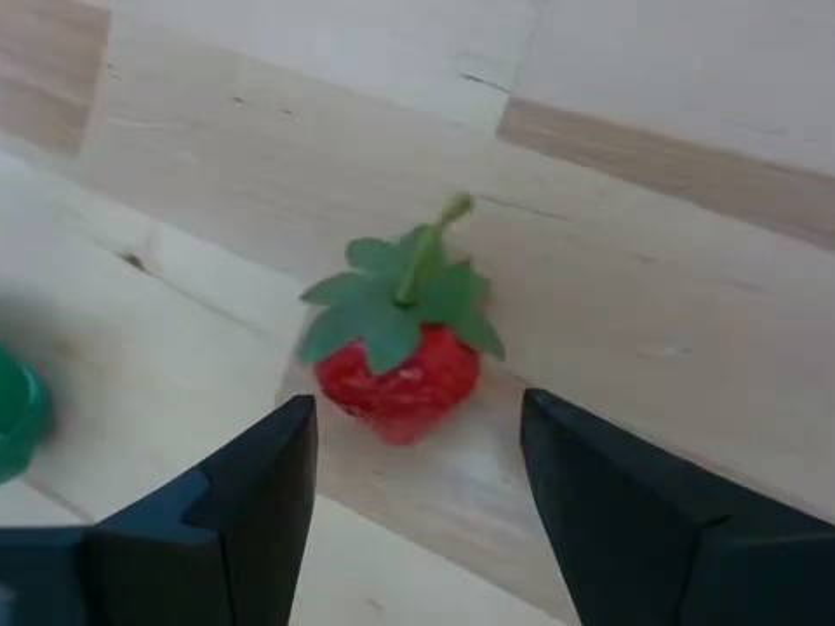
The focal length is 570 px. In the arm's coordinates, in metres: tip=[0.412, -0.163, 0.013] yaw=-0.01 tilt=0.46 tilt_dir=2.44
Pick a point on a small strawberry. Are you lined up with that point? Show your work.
Small strawberry: pixel (400, 355)
Where the gripper would land: (416, 417)
Gap right in the image ≈ -0.001 m
Gap up in the image ≈ 0.012 m
Image right, in the arm's axes = (cos(yaw), sin(yaw)) = (cos(-0.01), sin(-0.01)) = (1.000, -0.010)
Image up, in the arm's axes = (-sin(yaw), cos(yaw)) = (0.010, 1.000)
Move = gap right × image right + gap up × image up = -0.001 × (1.000, -0.010) + 0.012 × (0.010, 1.000) = (-0.001, 0.012) m
New position = tip + move = (0.412, -0.163) + (-0.001, 0.012) = (0.411, -0.151) m
Length of the move = √((-0.001)² + 0.012²) = 0.012 m
Lined up (within 0.02 m)? 0.012 < 0.02, so yes
